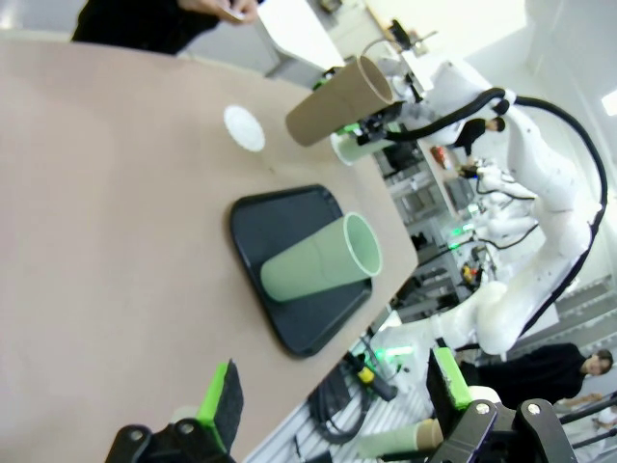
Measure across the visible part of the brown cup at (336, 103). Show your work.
True size: about 6.9 cm
Endpoints: (326, 83), (347, 124)
Apparent size = sqrt((347 - 326)^2 + (124 - 83)^2) = 46 px
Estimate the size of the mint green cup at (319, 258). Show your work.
True size: about 17.2 cm
Endpoints: (261, 278), (376, 239)
Apparent size = sqrt((376 - 261)^2 + (278 - 239)^2) = 121 px
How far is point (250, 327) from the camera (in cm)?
45.7
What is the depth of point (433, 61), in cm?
327.8
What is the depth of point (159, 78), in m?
0.485
